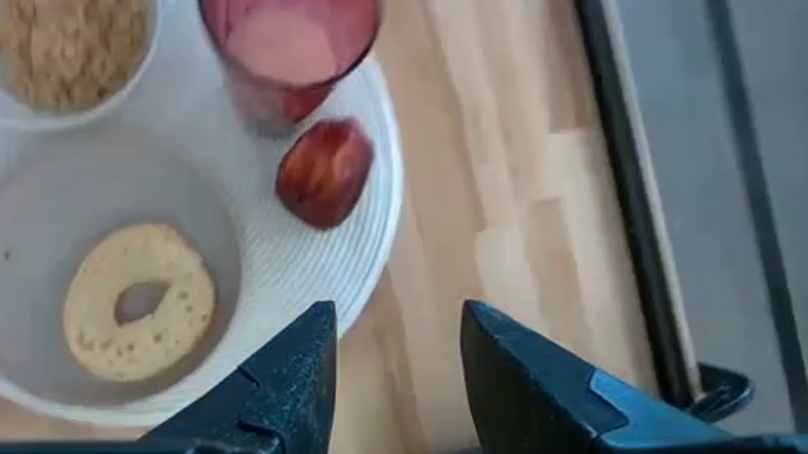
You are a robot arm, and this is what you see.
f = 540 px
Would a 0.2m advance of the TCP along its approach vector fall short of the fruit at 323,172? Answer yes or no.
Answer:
yes
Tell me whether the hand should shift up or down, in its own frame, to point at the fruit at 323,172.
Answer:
down
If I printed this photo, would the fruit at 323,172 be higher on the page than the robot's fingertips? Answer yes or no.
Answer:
yes
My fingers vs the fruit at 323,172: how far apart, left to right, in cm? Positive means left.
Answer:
+3.4
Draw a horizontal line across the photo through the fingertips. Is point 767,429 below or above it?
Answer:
below
